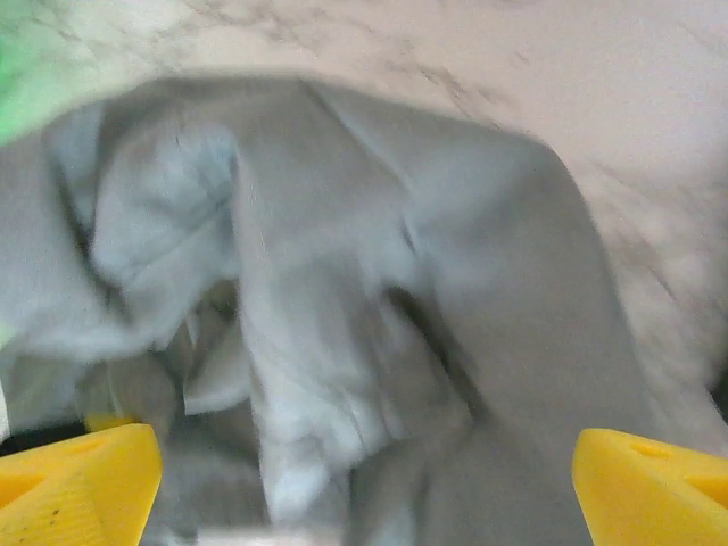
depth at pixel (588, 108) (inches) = 9.7
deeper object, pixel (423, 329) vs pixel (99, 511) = pixel (423, 329)
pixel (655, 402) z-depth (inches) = 8.7
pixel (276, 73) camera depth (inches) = 12.4
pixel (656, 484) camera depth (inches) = 2.7
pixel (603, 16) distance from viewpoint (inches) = 9.8
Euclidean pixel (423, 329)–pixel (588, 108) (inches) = 6.0
